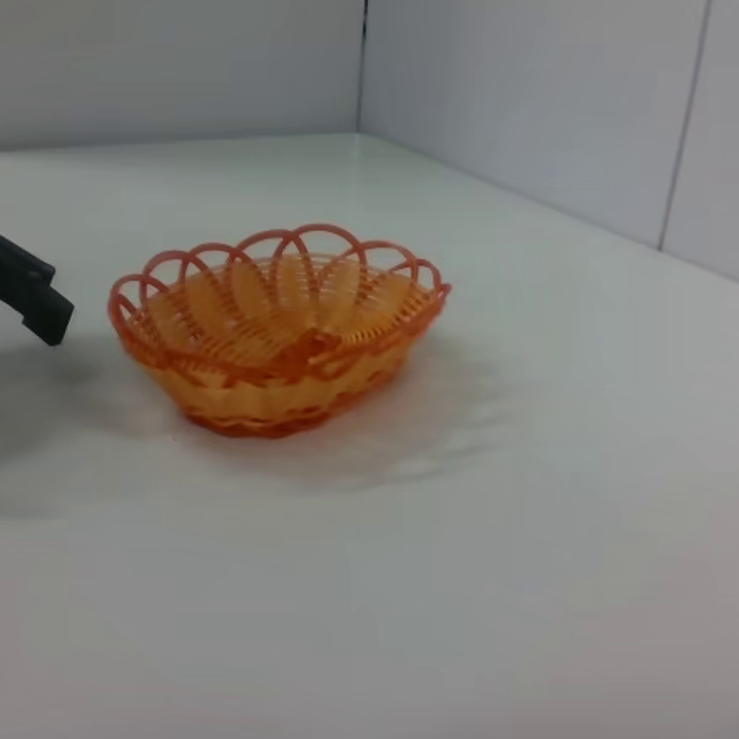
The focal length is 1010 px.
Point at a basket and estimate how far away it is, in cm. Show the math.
Pixel: (266, 341)
Edges: (139, 362), (445, 298)
Apparent size = √((445 - 139)² + (362 - 298)²) = 313 px
True size ≈ 13.3 cm
Depth = focal length · true size / apparent size = 1010 · 13.3 / 313 = 42.9 cm
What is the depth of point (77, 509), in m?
0.362
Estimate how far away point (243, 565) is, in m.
0.334
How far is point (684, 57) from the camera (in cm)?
62.3
